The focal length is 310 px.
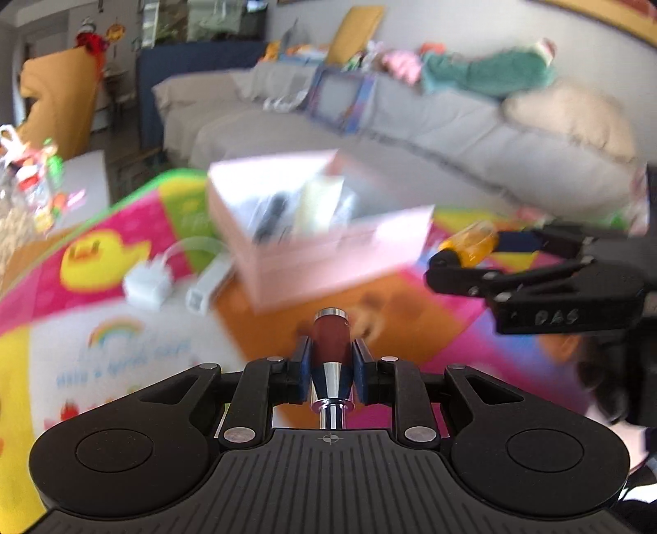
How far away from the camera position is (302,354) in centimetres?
11.7

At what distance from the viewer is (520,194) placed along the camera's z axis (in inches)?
32.15

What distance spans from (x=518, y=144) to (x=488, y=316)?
0.780 metres

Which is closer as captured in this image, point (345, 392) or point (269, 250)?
point (345, 392)

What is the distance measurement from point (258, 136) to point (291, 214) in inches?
32.53

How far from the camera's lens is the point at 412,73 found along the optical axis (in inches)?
37.66

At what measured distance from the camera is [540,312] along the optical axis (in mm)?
115

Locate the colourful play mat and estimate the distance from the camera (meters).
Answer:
[136,353], 0.207 meters

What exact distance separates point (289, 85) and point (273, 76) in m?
0.213

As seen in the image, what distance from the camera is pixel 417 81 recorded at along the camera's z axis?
967 millimetres

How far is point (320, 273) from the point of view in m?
0.278

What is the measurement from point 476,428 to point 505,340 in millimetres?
251

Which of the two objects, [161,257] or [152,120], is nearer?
[161,257]

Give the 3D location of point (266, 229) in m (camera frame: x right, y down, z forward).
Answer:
(-0.069, -0.045, 0.332)

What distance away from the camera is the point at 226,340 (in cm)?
23.9

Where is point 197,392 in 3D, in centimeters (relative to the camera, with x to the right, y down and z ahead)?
(-3.6, 3.3, 7.4)

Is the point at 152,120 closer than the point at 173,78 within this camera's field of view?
No

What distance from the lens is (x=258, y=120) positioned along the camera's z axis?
1198 mm
